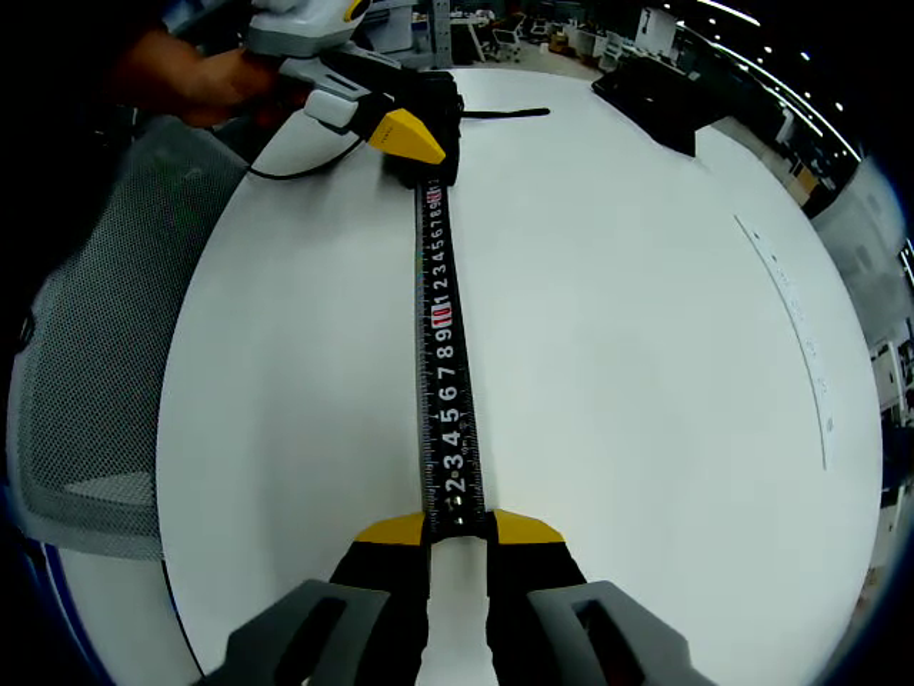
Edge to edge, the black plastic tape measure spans 2 centimetres.
